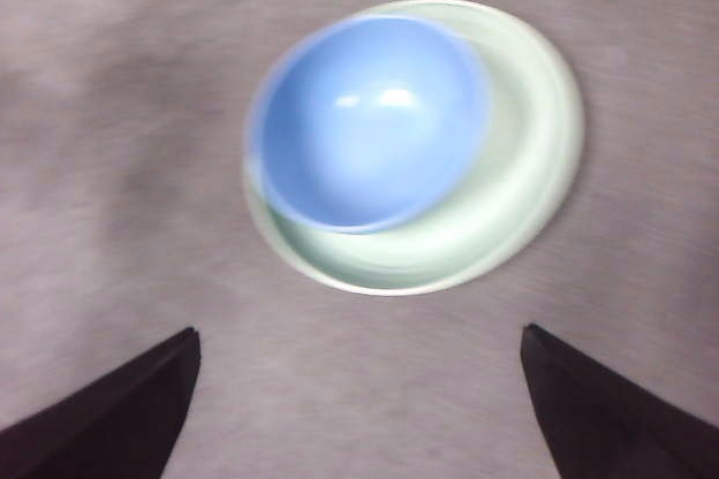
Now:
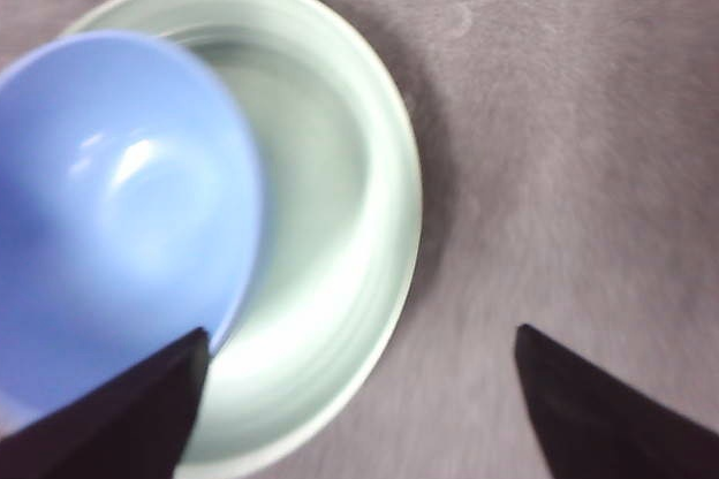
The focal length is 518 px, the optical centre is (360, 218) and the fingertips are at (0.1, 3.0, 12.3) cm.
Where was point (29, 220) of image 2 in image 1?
[298, 124]
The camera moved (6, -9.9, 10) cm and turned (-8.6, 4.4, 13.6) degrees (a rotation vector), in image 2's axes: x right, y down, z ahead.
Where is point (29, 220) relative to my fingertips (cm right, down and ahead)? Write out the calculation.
Same point in image 1: (298, 124)
Lens distortion: small
Without the rotation = (298, 124) rotated by (8.6, -4.4, -13.6) degrees = (223, 63)
Shift in x = 223 - 29 = 194 px
Pixels from centre = 223 - 360 = -137 px
Depth = (focal length * move right - pixels from centre * move ahead) / shift = (518 * 6 - (-137) * 10) / 194 = (3108 - (-1370)) / 194 = 4478 / 194 = 23.1 cm
Right of the camera ~ -14.6 cm
Down from the camera ~ 0.1 cm
Offset = (right, down, depth) - fingertips = (-14.6, 0.1, 23.1) - (0.1, 3.0, 12.3) = (-14.7, -2.9, 10.8) cm
Between the fingers? no
